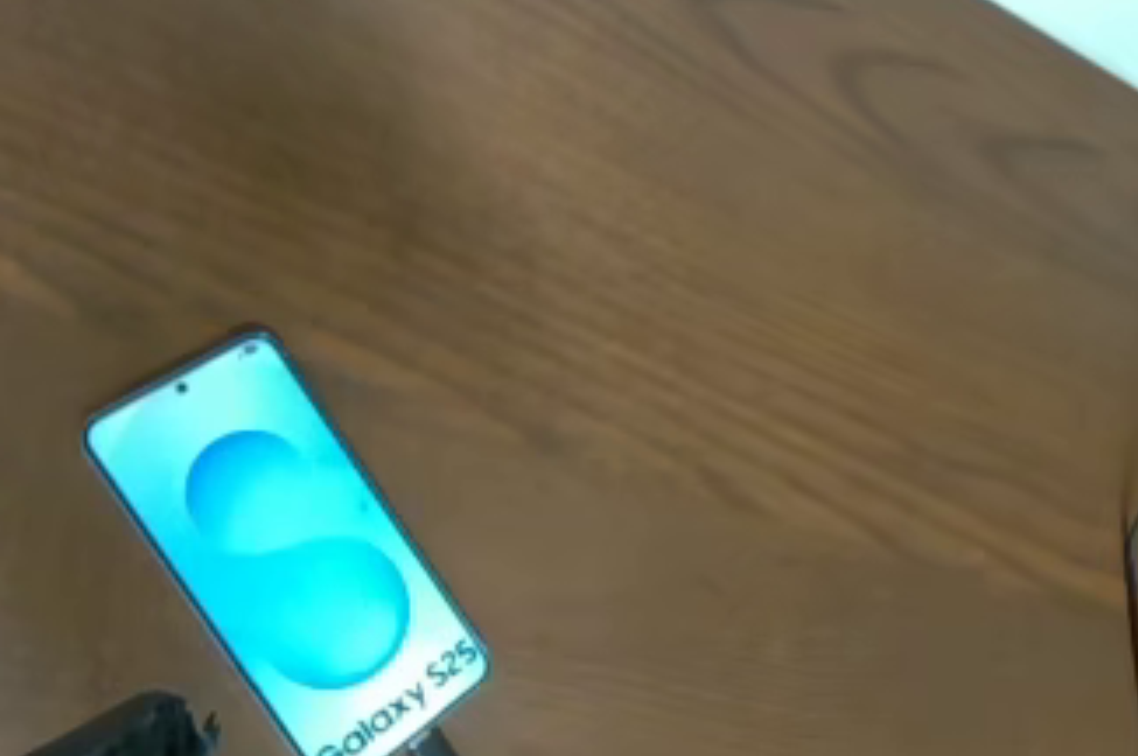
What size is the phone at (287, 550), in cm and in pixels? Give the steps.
Real size ≈ 14.6 cm
Opposite edges: (167, 374), (413, 736)
Size in pixels = √((413 - 167)² + (736 - 374)²) = 438 px
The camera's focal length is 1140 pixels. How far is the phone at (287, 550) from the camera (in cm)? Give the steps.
Distance = focal length · real size / size in pixels = 1140 · 14.6 / 438 = 38.0 cm
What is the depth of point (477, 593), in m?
0.42
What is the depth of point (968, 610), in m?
0.54
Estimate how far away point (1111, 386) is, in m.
0.65
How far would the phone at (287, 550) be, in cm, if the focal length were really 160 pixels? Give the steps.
Distance = focal length · real size / size in pixels = 160 · 14.6 / 438 = 5.3 cm
